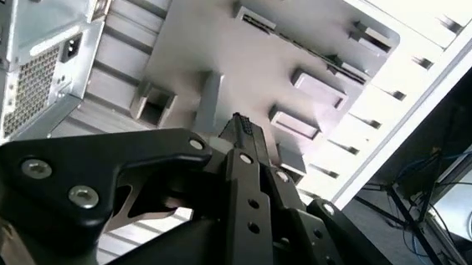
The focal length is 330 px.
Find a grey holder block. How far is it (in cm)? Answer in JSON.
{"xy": [153, 104], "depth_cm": 35.8}
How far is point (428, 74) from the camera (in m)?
0.348
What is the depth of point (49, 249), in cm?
7.3
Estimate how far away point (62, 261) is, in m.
0.072
